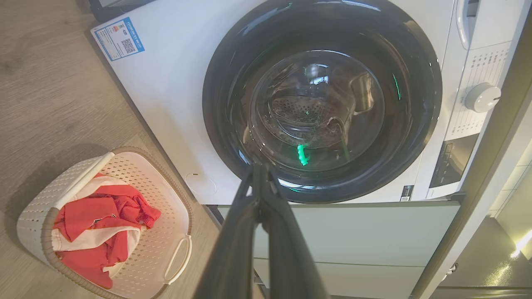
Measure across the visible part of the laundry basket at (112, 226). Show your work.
Physical span ≈ 30.0 cm
Opposite edges: (60, 175), (170, 283)
Span in pixels = √((170 − 60)² + (283 − 175)²) = 154 px
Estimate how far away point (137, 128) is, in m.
0.547
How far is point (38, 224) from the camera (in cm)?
27.1
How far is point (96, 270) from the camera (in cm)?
36.2
